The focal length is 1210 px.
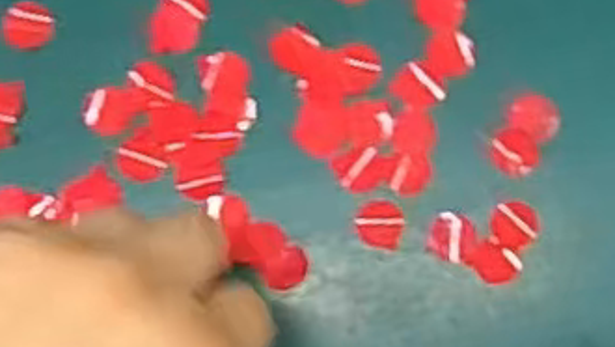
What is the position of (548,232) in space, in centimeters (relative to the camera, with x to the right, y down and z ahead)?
(7.9, 1.9, 39.2)

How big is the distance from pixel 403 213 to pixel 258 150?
5.3cm

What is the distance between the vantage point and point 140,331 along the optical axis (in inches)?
11.14

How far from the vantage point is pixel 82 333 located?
0.281 m

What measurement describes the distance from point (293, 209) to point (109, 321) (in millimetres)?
127

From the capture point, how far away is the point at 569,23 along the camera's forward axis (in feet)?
1.311

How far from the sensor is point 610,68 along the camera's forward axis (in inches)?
15.60

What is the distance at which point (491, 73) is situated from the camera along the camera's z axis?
400 millimetres

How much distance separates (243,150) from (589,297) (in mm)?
124

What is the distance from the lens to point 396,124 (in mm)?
400

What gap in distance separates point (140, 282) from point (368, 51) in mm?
145

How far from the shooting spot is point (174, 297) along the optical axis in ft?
0.960

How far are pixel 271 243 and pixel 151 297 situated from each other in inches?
4.47

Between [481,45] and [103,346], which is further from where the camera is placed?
[481,45]

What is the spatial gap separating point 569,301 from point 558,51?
8.3 centimetres

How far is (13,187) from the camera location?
1.341 feet

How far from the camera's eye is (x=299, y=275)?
1.303ft

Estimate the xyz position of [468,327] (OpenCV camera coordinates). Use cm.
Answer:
(5.3, 5.0, 39.3)

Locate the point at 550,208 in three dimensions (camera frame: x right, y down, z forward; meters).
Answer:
(0.080, 0.011, 0.393)

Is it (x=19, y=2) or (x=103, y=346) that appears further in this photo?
(x=19, y=2)

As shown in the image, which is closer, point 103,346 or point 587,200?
point 103,346
